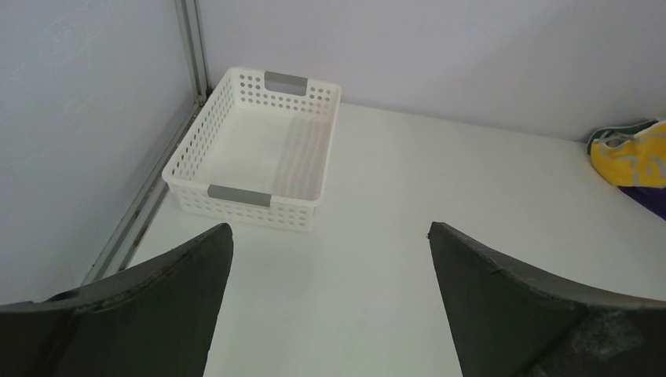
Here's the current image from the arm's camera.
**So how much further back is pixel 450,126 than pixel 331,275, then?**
Pixel 450,126 sits 0.26 m further back.

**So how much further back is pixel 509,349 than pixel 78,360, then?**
Pixel 509,349 sits 0.02 m further back.

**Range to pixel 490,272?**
Roughly 0.09 m from the viewpoint.

